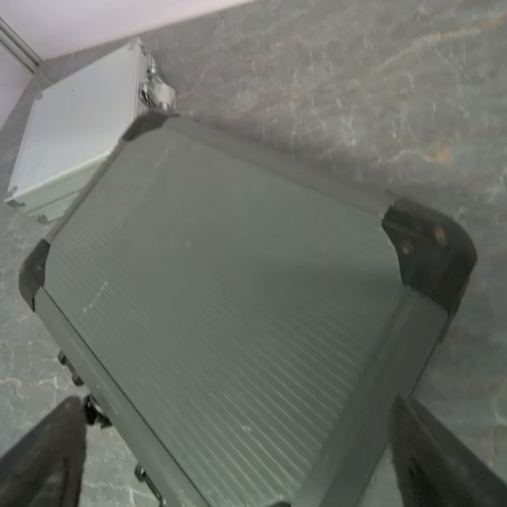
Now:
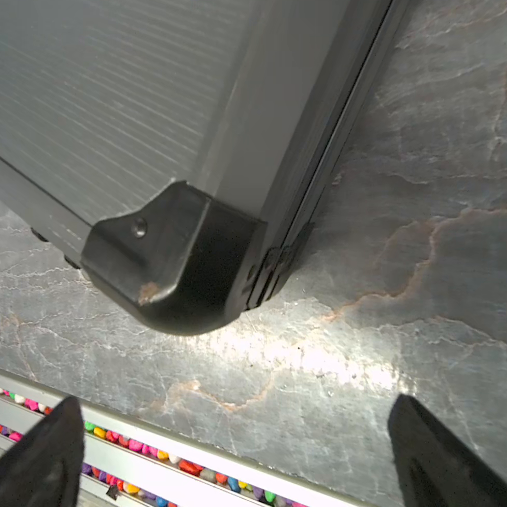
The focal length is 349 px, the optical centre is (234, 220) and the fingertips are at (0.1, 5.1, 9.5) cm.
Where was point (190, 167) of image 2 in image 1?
[293, 494]
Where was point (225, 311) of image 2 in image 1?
out of view
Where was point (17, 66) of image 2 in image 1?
[176, 365]
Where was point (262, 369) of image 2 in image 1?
out of view
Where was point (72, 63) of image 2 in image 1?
[218, 383]
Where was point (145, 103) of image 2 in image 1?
[267, 435]
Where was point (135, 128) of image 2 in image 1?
[256, 448]
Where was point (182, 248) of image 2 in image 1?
out of view
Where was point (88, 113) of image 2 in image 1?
[224, 422]
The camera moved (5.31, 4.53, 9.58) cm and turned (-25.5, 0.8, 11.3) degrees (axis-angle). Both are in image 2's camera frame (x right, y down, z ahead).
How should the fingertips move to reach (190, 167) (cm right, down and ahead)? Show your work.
In image 1: (293, 494)
Lens distortion: small, but non-square pixels can throw off triangulation
Depth ~ 10.2 cm
Right of the camera = (x - centre x) * depth / focal length = (190 - 234) * 10.2 / 349 = -1.3 cm
Down from the camera = (y - centre y) * depth / focal length = (167 - 220) * 10.2 / 349 = -1.5 cm
From the fingertips = (right, down, depth) - fingertips = (-1.3, -1.5, 10.2) - (0.1, 5.1, 9.5) = (-1.4, -6.6, 0.7) cm
Between the fingers? no
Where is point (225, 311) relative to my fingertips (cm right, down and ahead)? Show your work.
In image 1: out of view, so can't triangulate
Depth ~ 10.9 cm
Right of the camera ~ -0.3 cm
Down from the camera ~ 2.6 cm
From the fingertips = (right, down, depth) - fingertips = (-0.3, 2.6, 10.9) - (0.1, 5.1, 9.5) = (-0.4, -2.5, 1.4) cm
Between the fingers? no
